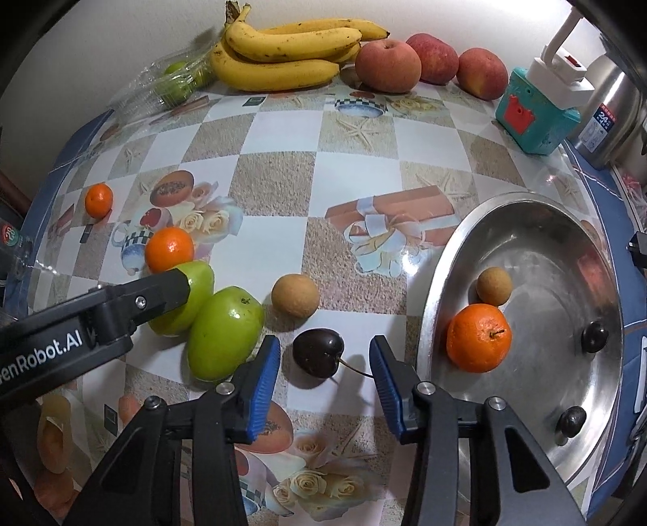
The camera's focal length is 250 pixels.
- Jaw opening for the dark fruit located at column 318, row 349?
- 1.0 inches
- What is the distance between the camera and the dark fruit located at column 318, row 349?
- 4.8 inches
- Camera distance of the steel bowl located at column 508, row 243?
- 5.7 inches
